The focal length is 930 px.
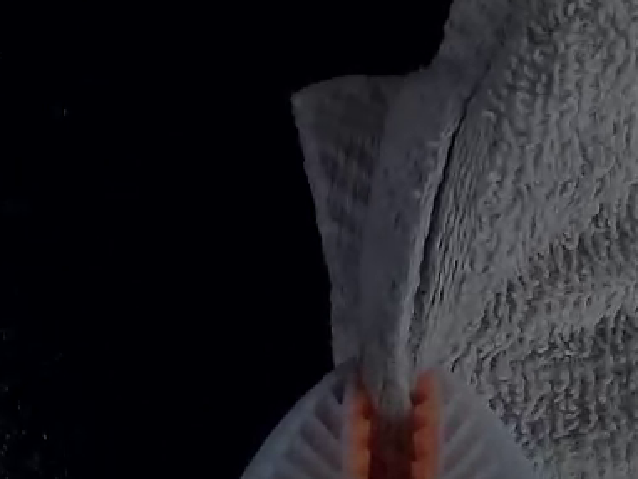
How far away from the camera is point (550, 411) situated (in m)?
0.14

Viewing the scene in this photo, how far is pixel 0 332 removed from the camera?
13.6cm

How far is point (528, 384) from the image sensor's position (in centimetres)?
13.7

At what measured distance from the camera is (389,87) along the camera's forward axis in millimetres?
128
